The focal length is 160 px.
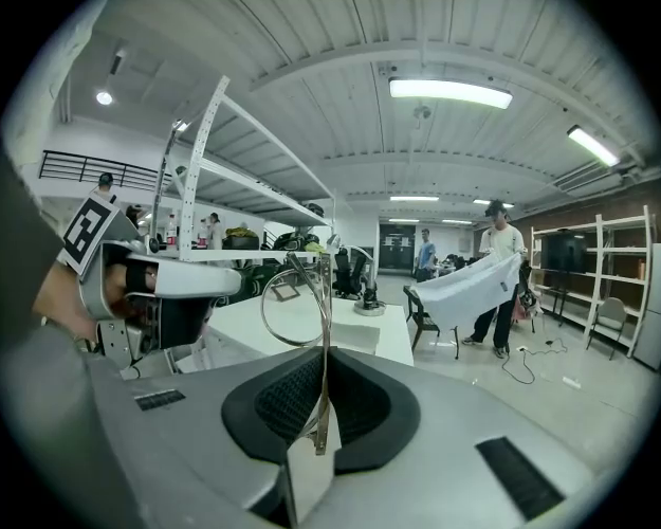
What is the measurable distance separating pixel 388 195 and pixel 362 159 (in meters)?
2.047

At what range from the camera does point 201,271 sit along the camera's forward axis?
112mm

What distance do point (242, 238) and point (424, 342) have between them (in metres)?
2.282

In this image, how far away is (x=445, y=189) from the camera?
3541 mm

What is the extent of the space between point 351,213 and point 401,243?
1.872m

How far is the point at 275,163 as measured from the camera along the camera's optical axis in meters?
1.272

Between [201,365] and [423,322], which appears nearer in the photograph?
[201,365]

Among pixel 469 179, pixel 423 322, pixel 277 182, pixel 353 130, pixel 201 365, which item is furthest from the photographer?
pixel 469 179

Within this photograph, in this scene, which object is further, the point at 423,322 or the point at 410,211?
the point at 410,211

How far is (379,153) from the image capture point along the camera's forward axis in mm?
2499

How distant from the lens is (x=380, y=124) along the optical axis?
70.36 inches

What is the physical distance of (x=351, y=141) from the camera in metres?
2.259

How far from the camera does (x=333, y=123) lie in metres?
1.851

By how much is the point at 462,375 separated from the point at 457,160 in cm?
318.5

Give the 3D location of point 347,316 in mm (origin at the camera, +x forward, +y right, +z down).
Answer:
(660, 72, 224)

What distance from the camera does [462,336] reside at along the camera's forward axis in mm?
1684

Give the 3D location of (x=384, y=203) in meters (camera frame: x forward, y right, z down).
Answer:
(4.620, 1.663, -1.879)
